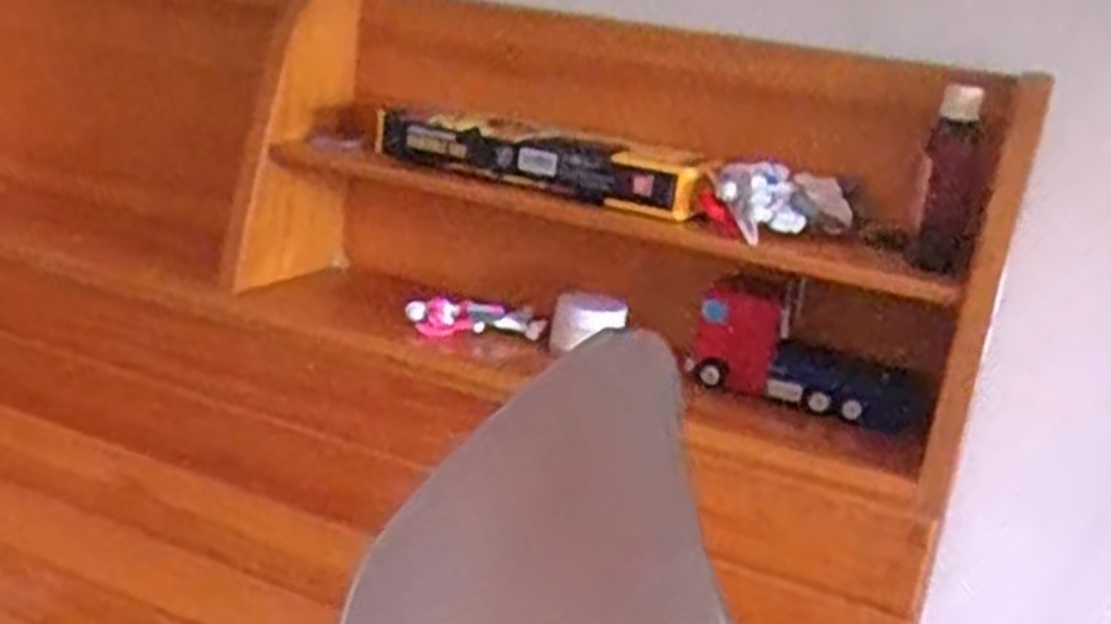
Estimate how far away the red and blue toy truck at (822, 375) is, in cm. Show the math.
Edges: (694, 334), (929, 393)
Real size ≈ 16.8 cm
Apparent size = sqrt((929 - 694)^2 + (393 - 334)^2) = 242 px
Focal length ≈ 1090 px
Distance from the camera = focal length * real size / apparent size = 1090 * 16.8 / 242 = 75.7 cm
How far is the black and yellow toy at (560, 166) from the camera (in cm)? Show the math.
Edges: (376, 120), (701, 191)
Real size ≈ 24.8 cm
Apparent size = sqrt((701 - 376)^2 + (191 - 120)^2) = 333 px
Distance from the camera = focal length * real size / apparent size = 1090 * 24.8 / 333 = 81.2 cm
